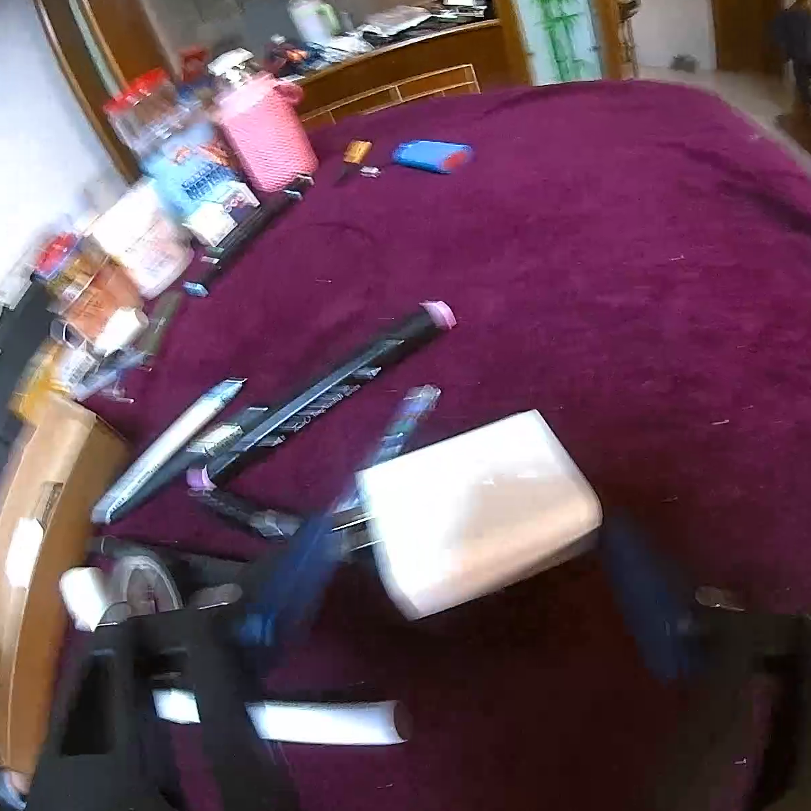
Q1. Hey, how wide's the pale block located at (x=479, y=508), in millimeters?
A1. 64 millimeters

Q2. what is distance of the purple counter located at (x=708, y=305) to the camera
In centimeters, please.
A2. 16.7 centimeters

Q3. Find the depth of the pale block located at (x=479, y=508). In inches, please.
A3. 4.4 inches

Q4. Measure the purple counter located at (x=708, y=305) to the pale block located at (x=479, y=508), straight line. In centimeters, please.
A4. 14.4 centimeters

